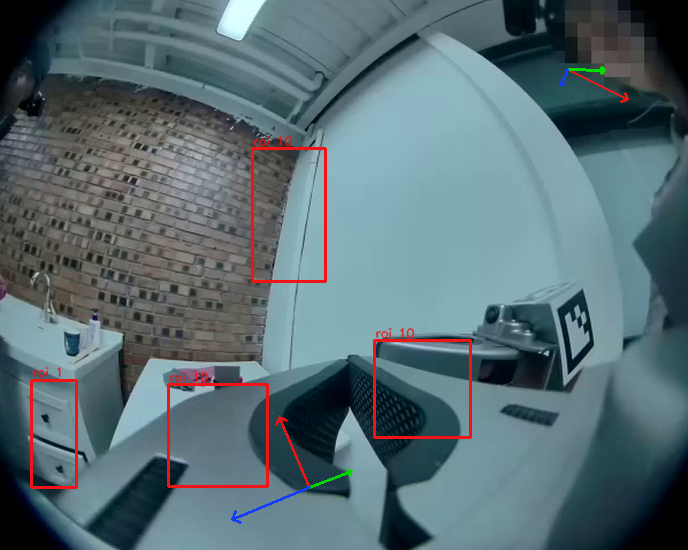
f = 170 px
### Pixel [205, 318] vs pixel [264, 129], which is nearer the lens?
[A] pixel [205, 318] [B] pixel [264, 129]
A

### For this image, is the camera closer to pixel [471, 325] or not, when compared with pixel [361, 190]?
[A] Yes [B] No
A

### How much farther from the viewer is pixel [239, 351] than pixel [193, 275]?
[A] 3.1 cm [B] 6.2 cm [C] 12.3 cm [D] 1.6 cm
C

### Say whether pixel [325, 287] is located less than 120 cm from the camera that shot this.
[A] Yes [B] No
A

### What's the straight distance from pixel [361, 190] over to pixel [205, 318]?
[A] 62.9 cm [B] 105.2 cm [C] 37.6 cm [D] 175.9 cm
B

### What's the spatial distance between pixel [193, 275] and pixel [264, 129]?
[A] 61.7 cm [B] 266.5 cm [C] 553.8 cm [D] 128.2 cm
D

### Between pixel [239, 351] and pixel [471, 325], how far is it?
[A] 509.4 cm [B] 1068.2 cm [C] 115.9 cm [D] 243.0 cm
C

